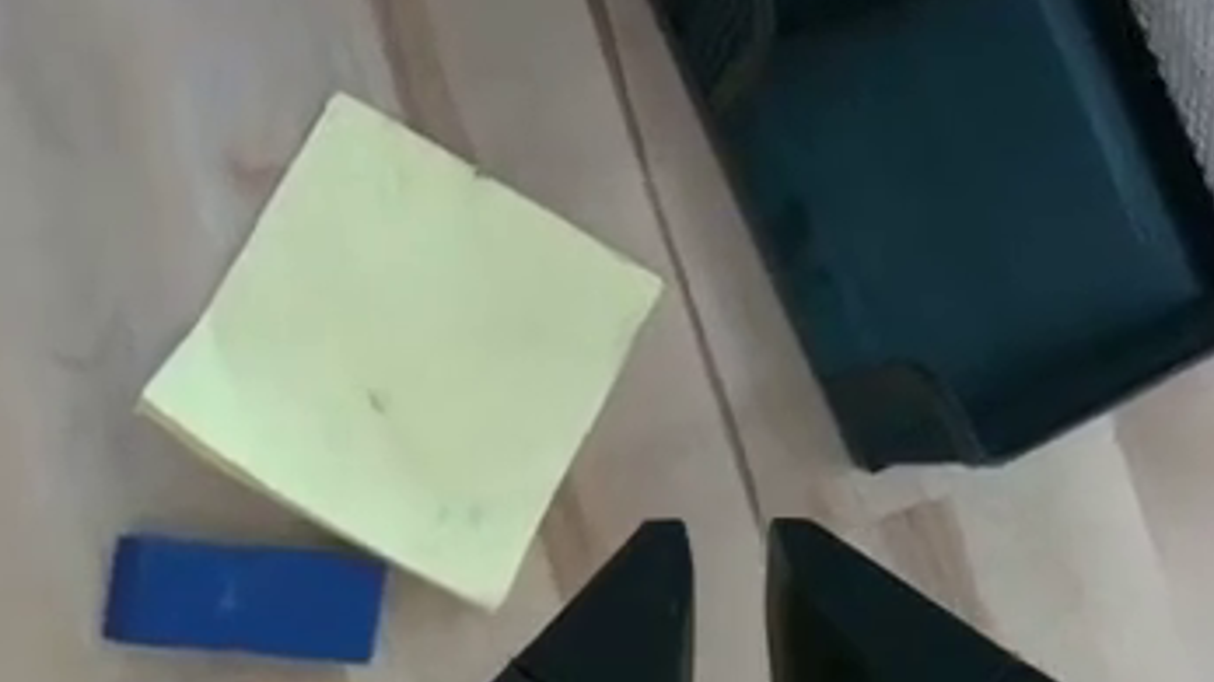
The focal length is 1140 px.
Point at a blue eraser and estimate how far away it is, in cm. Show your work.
Pixel: (232, 599)
Endpoints: (111, 588), (380, 611)
Size in the image = √((380 − 111)² + (611 − 588)²) = 270 px
Real size ≈ 4.8 cm
Depth = focal length × real size / size in the image = 1140 × 4.8 / 270 = 20.3 cm
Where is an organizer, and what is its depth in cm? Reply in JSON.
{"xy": [1016, 82], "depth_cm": 25.7}
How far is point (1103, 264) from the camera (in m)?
0.26
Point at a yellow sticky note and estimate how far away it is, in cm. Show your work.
Pixel: (386, 379)
Endpoints: (244, 256), (580, 450)
Size in the image = √((580 − 244)² + (450 − 256)²) = 388 px
Real size ≈ 7.6 cm
Depth = focal length × real size / size in the image = 1140 × 7.6 / 388 = 22.3 cm
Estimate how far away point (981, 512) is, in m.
0.25
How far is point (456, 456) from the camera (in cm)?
22.4
